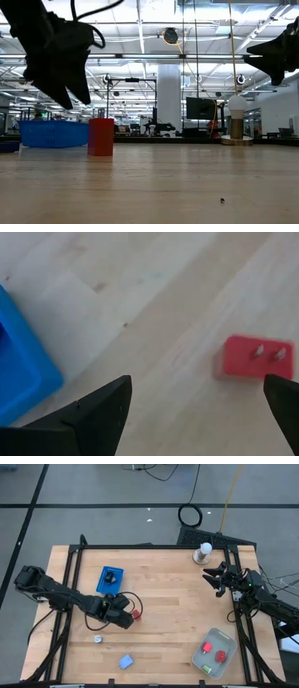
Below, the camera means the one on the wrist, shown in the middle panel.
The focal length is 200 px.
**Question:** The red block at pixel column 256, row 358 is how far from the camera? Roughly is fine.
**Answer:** 13 centimeters.

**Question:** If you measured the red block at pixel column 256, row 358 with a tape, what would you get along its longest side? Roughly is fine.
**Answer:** 5 centimeters.

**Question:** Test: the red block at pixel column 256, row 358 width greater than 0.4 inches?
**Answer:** Yes.

